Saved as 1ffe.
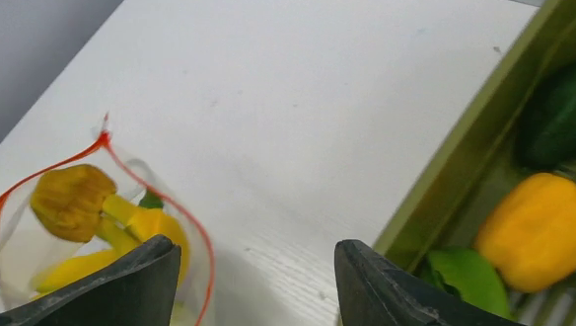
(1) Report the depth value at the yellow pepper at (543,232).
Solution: approximately 304 mm
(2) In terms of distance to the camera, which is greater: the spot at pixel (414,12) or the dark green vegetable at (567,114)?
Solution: the spot at pixel (414,12)
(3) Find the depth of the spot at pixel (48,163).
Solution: approximately 544 mm
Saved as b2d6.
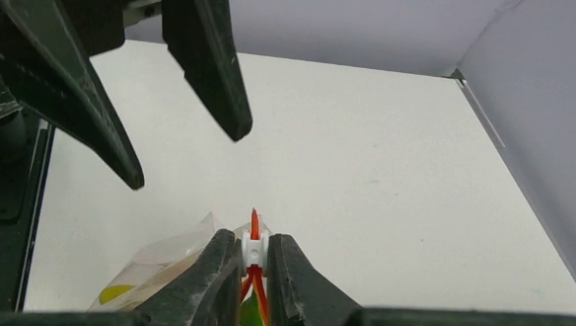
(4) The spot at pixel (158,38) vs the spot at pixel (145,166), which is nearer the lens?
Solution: the spot at pixel (145,166)
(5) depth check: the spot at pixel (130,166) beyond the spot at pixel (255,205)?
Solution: no
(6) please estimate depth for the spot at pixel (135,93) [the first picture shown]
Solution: approximately 568 mm
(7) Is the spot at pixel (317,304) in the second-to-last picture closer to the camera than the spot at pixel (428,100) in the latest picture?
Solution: yes
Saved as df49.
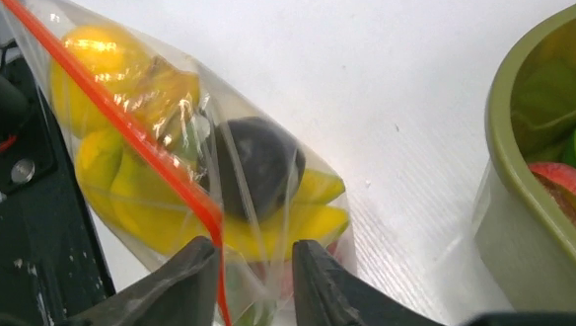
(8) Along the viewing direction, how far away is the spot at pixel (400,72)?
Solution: approximately 435 mm
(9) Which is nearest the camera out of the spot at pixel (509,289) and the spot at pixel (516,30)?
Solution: the spot at pixel (509,289)
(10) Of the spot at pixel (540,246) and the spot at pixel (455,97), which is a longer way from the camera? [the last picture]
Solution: the spot at pixel (455,97)
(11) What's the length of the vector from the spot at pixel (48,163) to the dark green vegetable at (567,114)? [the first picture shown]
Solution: approximately 572 mm
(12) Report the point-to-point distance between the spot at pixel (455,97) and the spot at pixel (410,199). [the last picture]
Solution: approximately 112 mm
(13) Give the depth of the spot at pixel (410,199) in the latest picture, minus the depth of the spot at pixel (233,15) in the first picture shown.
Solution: -221 mm
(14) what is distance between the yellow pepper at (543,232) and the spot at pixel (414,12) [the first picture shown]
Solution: approximately 321 mm
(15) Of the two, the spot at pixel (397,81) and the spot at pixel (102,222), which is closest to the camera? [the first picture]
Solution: the spot at pixel (102,222)
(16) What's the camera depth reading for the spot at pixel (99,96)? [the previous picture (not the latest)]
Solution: approximately 152 mm
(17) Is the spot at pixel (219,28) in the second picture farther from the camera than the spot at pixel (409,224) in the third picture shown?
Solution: no
